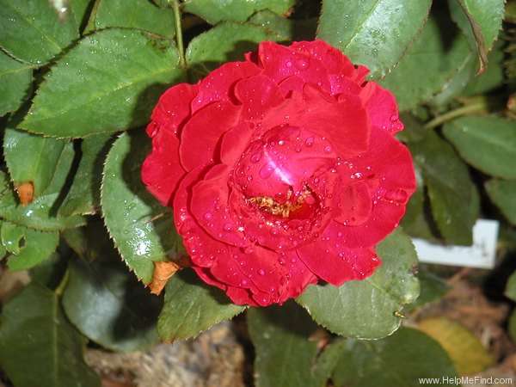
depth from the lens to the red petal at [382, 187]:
11.6 in
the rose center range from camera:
11.5 in
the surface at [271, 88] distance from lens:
10.4 in
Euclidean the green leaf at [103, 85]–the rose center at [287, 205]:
2.8 in
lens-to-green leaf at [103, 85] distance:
12.0 in
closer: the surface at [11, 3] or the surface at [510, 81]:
The surface at [11, 3]
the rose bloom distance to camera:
10.9 in
